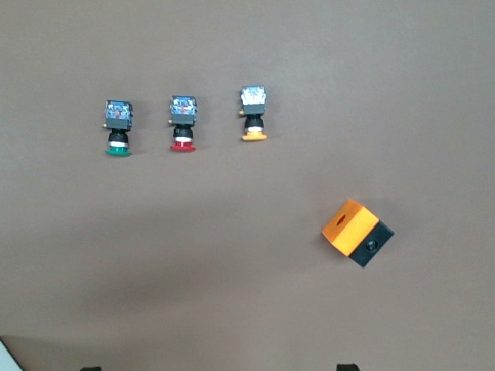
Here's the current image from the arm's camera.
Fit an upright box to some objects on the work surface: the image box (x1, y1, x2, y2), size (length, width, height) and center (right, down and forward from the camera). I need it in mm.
1. orange and black block: [322, 200, 394, 267]; [72, 71, 77]; [165, 68, 614] mm

